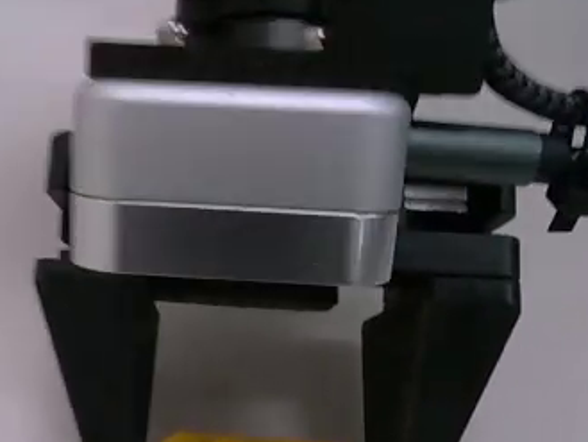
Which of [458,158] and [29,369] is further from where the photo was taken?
[29,369]

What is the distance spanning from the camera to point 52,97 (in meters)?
0.304

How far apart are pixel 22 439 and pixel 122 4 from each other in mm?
252

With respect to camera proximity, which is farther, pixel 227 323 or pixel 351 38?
pixel 227 323

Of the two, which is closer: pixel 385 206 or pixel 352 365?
pixel 385 206

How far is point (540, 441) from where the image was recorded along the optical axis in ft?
0.672

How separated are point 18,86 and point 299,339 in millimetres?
181

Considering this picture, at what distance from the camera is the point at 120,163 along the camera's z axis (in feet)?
0.280

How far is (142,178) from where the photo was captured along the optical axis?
8.6cm

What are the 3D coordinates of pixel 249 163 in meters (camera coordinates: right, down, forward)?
(-0.006, -0.007, 0.087)

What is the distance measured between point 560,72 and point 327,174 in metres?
0.296

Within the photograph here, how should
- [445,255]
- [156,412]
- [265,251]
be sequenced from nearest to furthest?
[265,251] → [445,255] → [156,412]

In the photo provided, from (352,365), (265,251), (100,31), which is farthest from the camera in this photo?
(100,31)

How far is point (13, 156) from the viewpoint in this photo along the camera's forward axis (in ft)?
0.897

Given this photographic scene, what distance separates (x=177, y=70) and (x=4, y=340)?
154 millimetres

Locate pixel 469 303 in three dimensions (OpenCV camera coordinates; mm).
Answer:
(35, 17, 146)

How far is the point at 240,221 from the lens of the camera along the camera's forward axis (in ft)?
0.287

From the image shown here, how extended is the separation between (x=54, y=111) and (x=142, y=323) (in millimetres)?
170

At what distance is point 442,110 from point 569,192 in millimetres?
216

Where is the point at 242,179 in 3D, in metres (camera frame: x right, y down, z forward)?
(-0.007, -0.005, 0.087)

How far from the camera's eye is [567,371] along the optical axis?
0.736 feet

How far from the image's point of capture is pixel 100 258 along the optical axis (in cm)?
8.8

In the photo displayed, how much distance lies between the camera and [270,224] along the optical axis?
88 mm
